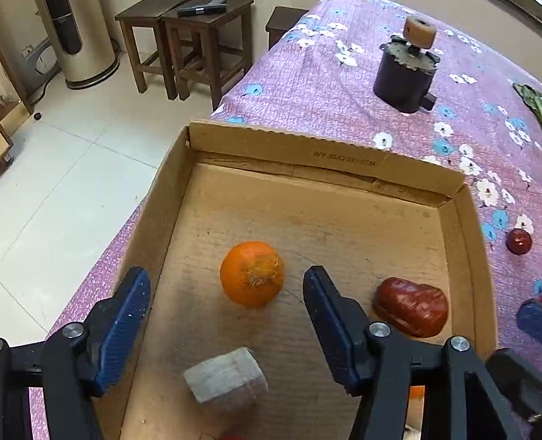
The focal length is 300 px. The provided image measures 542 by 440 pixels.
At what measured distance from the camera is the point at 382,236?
187 millimetres

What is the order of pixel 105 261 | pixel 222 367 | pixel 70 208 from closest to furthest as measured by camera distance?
1. pixel 222 367
2. pixel 105 261
3. pixel 70 208

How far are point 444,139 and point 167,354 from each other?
29.5cm

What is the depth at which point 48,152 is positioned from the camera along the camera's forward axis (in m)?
1.126

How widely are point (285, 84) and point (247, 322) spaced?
0.690ft

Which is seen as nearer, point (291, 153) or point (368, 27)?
point (291, 153)

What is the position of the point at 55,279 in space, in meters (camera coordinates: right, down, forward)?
(-0.774, 0.241, 0.854)

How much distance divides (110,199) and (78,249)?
0.240 metres

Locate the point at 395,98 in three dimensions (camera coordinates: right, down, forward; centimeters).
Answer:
(12.8, -11.6, 25.8)

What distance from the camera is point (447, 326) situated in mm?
163

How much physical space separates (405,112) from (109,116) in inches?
56.62

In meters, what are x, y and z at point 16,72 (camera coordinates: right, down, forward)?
(-1.482, -0.865, 1.093)

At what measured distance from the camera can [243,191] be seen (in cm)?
18.7

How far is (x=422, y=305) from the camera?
0.469 feet

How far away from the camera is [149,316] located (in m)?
0.142

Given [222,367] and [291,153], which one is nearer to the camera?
[222,367]

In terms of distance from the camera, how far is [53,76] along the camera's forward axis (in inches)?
55.10

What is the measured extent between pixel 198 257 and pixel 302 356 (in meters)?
0.080

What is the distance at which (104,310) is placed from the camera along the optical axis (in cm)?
8.1

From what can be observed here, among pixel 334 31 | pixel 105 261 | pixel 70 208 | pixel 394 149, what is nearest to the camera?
pixel 105 261

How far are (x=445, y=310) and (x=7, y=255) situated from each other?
1375 mm

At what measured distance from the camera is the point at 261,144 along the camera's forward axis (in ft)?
0.572

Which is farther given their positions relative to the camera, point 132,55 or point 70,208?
point 132,55
